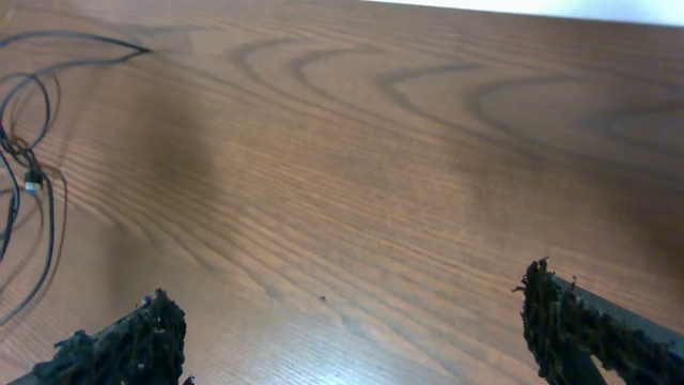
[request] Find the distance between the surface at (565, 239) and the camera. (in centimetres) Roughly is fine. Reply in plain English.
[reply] The estimated depth of the surface at (565, 239) from the camera is 28cm.
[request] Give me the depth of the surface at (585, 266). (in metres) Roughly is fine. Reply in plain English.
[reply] From where the picture was taken, the surface at (585, 266) is about 0.28m away.
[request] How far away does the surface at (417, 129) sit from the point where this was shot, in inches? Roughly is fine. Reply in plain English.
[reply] The distance between the lens and the surface at (417, 129) is 14in.
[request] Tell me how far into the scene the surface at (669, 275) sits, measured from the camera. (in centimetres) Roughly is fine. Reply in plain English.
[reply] The distance from the camera to the surface at (669, 275) is 26cm.
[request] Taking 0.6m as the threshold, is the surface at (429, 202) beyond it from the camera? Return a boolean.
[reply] false
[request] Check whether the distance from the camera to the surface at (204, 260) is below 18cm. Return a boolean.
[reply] false
